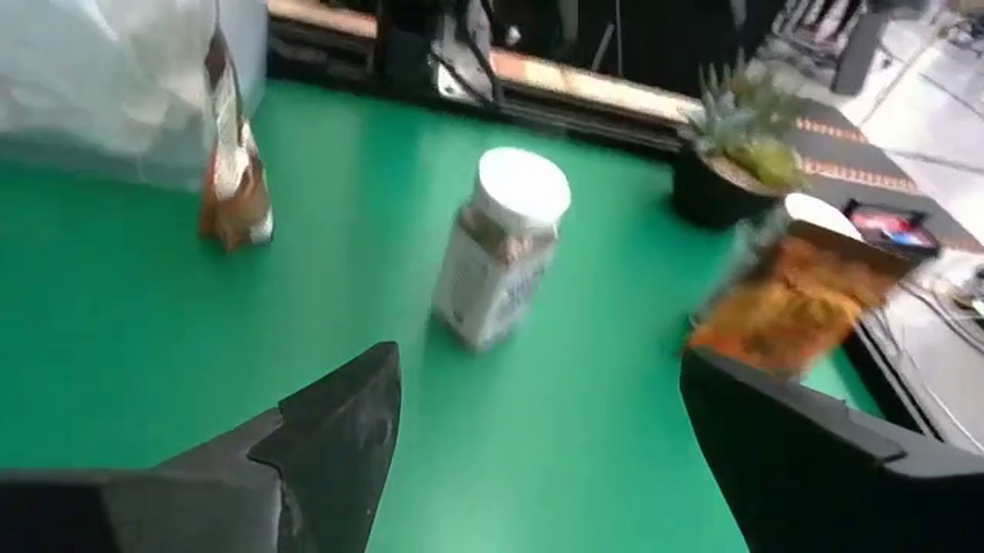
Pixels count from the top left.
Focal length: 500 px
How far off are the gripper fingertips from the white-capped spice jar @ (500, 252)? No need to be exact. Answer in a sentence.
The gap is 14 centimetres.
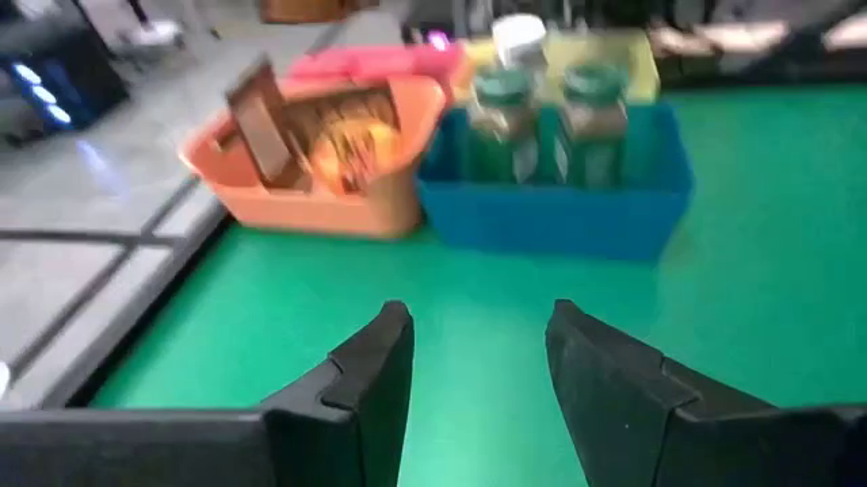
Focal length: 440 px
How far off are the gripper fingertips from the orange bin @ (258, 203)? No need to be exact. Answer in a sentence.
The gap is 32 centimetres.
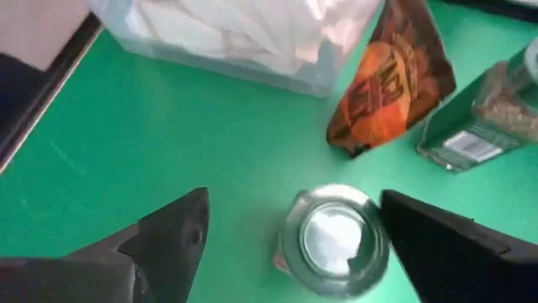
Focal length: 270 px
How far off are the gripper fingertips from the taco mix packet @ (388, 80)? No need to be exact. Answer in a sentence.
The gap is 10 centimetres.
